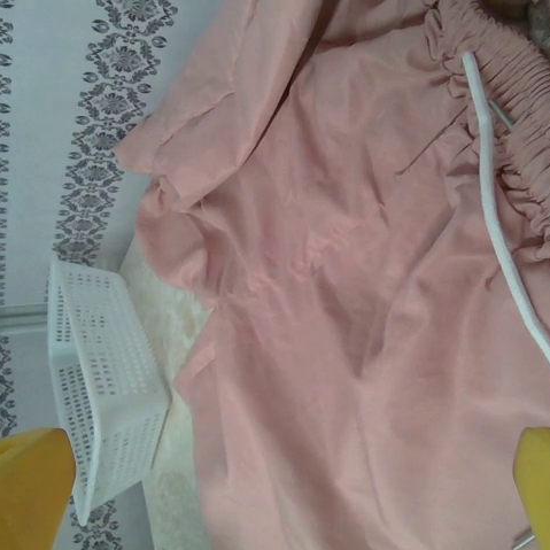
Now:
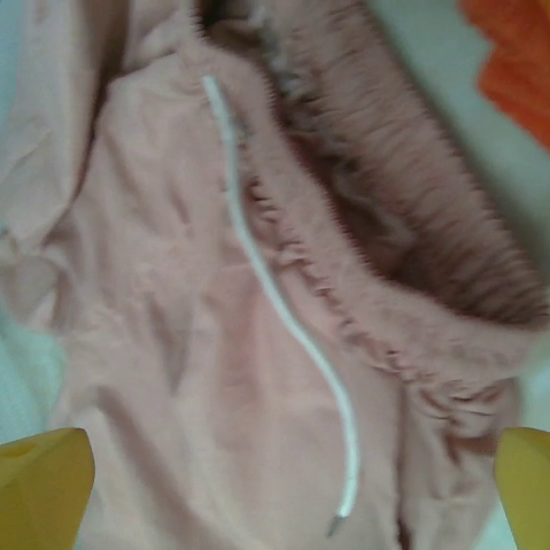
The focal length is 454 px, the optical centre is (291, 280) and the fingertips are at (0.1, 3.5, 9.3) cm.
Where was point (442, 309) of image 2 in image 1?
out of view
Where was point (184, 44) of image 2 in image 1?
[440, 16]
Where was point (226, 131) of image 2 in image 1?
[482, 112]
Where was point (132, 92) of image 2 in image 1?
[349, 63]
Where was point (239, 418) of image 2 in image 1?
[419, 410]
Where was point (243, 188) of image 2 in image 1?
[495, 175]
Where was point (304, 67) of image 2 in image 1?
out of view
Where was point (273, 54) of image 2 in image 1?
[548, 32]
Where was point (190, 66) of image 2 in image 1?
[439, 40]
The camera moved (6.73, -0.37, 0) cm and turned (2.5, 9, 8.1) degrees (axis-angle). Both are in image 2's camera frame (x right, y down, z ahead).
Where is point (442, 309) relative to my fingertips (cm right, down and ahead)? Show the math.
In image 1: out of view, so can't triangulate
Depth by eye ≈ 13.7 cm
Right of the camera = (x - centre x) × depth / focal length = (442 - 291) × 13.7 / 454 = 4.6 cm
Down from the camera = (y - centre y) × depth / focal length = (309 - 280) × 13.7 / 454 = 0.9 cm
Offset = (right, down, depth) - fingertips = (4.6, 0.9, 13.7) - (0.1, 3.5, 9.3) = (4.5, -2.6, 4.4) cm
Would the fingertips close on that exact spot? no
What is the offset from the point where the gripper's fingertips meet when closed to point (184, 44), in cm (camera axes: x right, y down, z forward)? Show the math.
In image 1: (440, 16)
Lens distortion: small
With the camera's turn undone = (440, 16) rotated by (-2.5, -9, -8.1) degrees = (327, 37)
Parallax in x = 327 - 184 = 143 px
Pixels from centre = 327 - 291 = 36 px
Depth = (focal length × move right - pixels from centre × move ahead) / parallax = (454 × 6.73 - 36 × 0) / 143 = (3055.42 - 0) / 143 = 3055.42 / 143 = 21.4 cm
Right of the camera ≈ -5.1 cm
Down from the camera ≈ -11.3 cm
Offset = (right, down, depth) - fingertips = (-5.1, -11.3, 21.4) - (0.1, 3.5, 9.3) = (-5.2, -14.8, 12.1) cm
Would the fingertips close on that exact spot? no
